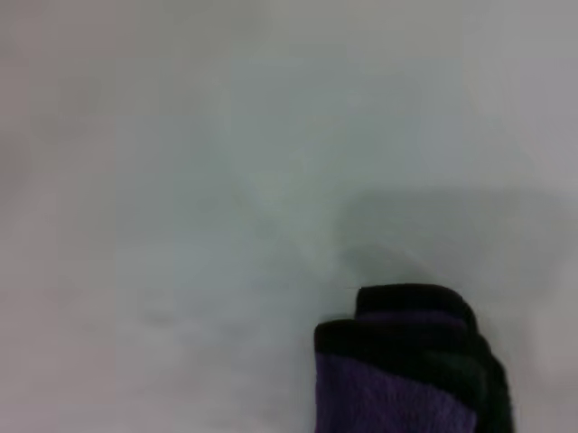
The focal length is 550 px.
For this image, determine the depth of the spot at pixel <492, 124>. [cm] Answer in a sentence.
The depth is 20.4 cm.
How far does the camera sit from the spot at pixel <60, 87>, in cm? Tell me briefly.
Roughly 21.4 cm.
How far is the spot at pixel <62, 62> from where the picture was taken, in cm? Tell me briefly.
Roughly 21.3 cm from the viewpoint.
Please compute the straight-line distance between the spot at pixel <62, 62> and the spot at pixel <60, 87>. [cm] Tell me briefly.
Around 1.0 cm, point to point.
In this image, is the spot at pixel <563, 200> over 30 cm away from the camera?
no
Estimate, in the real 3D scene, the distance from the spot at pixel <563, 200> to the spot at pixel <271, 27>. [cm] Answer in a sentence.
That's roughly 12.7 cm.
